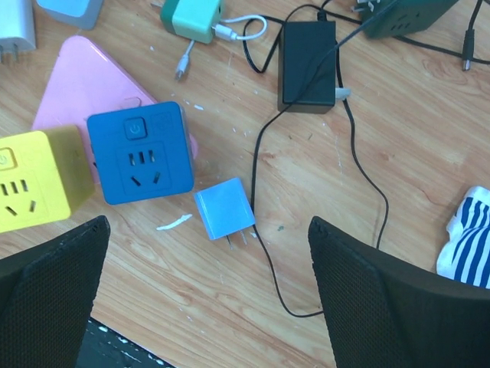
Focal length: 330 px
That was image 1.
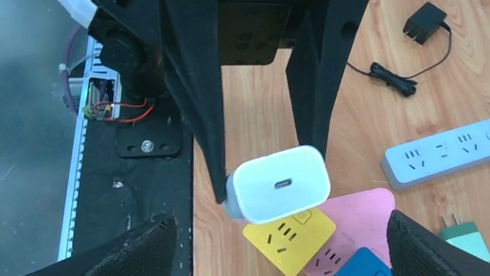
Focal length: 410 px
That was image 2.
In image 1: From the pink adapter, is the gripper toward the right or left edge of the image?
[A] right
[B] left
[A] right
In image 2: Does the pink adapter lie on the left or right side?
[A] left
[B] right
[B] right
